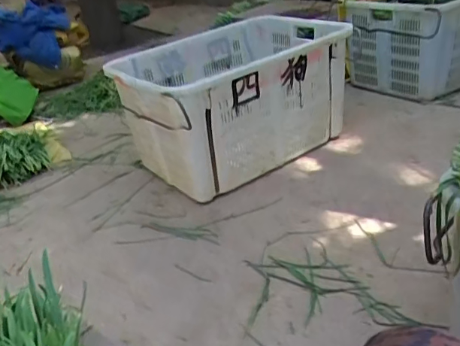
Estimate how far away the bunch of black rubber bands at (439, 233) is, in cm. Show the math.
Opposite edges: (438, 193), (438, 263)
Physical size: about 9.7 cm
Size in the image = 263 - 193 = 70 px
Focal length: about 480 px
Depth = focal length * physical size / size in the image = 480 * 9.7 / 70 = 66.5 cm
